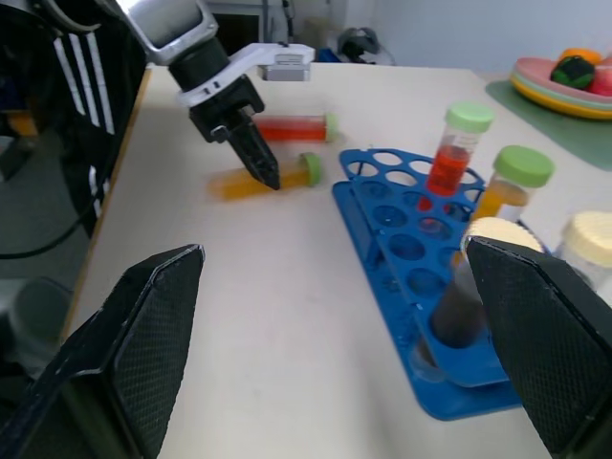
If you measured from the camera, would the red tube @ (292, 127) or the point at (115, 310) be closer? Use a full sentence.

In the depth comparison of the red tube @ (292, 127) and the point at (115, 310), the closer one is the point at (115, 310).

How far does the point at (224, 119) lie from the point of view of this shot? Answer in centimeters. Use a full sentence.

The camera sees the point at (224, 119) at a depth of 33 centimeters.

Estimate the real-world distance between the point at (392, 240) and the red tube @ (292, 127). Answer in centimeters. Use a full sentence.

The direct distance between the point at (392, 240) and the red tube @ (292, 127) works out to 22 centimeters.

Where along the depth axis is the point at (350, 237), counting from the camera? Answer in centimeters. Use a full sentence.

The point at (350, 237) has a depth from the camera of 34 centimeters.

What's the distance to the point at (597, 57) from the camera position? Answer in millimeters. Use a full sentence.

In this image, the depth of the point at (597, 57) is roughly 627 millimeters.

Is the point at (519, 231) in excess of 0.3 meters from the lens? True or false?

False.

